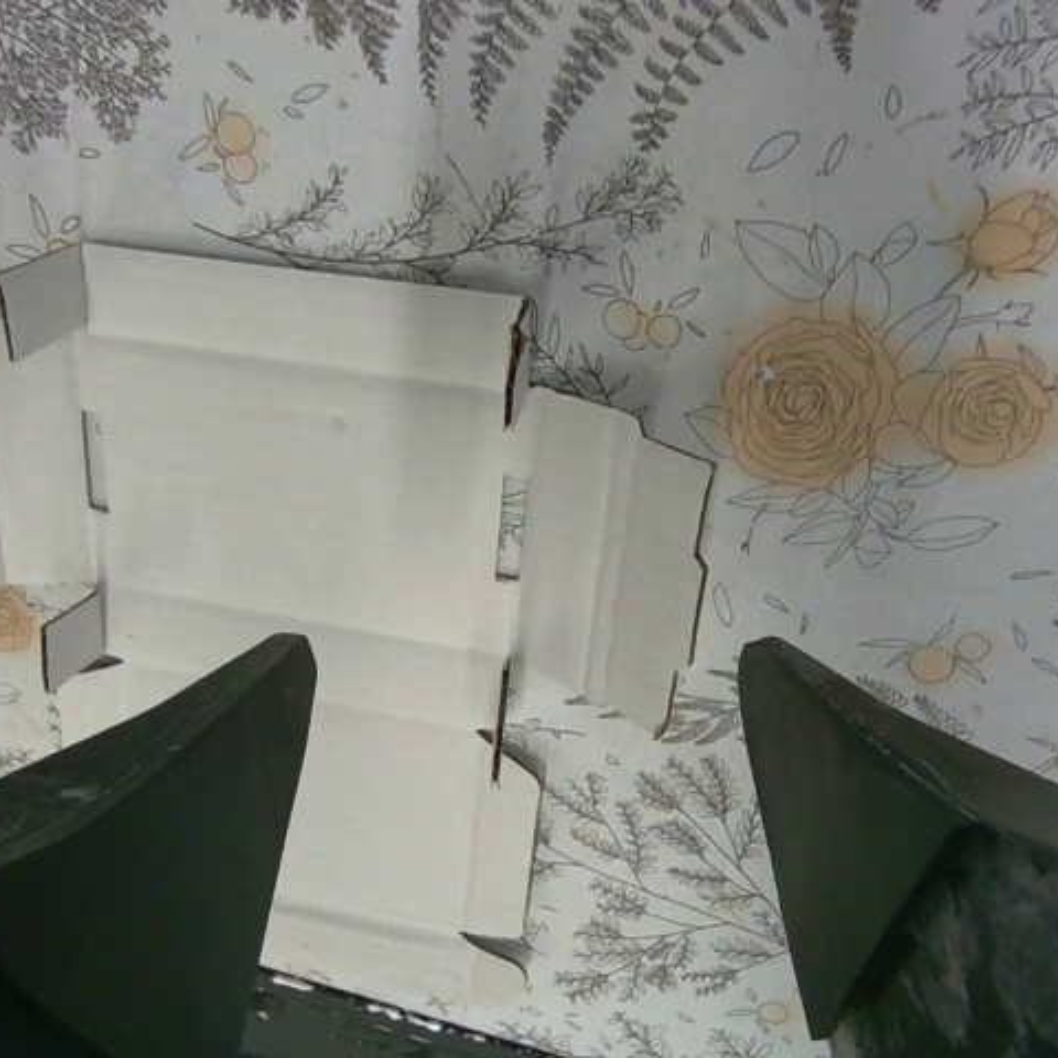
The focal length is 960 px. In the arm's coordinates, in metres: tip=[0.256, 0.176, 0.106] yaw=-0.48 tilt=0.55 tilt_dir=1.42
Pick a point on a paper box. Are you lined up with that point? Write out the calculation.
Paper box: pixel (225, 439)
Going straight down, the gripper lands at: (608, 474)
Error right in the image ≈ -0.107 m
Error up in the image ≈ 0.004 m
Image right, in the arm's axes = (cos(yaw), sin(yaw)) = (cos(-0.48), sin(-0.48)) = (0.887, -0.462)
Image up, in the arm's axes = (-sin(yaw), cos(yaw)) = (0.462, 0.887)
Move = error right × image right + error up × image up = -0.107 × (0.887, -0.462) + 0.004 × (0.462, 0.887) = (-0.093, 0.053) m
New position = tip + move = (0.256, 0.176) + (-0.093, 0.053) = (0.163, 0.229) m
Distance to move = √((-0.093)² + 0.053²) = 0.107 m
Lined up (within 0.02 m)? 0.107 ≥ 0.02, so no
